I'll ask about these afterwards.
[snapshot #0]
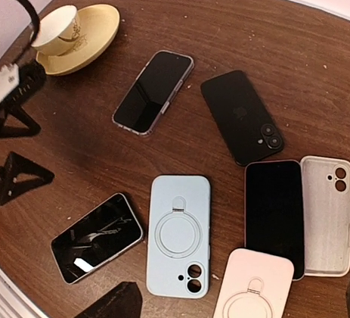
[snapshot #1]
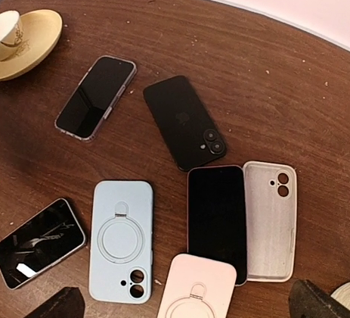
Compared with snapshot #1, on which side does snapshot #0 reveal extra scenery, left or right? left
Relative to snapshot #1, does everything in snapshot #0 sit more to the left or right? right
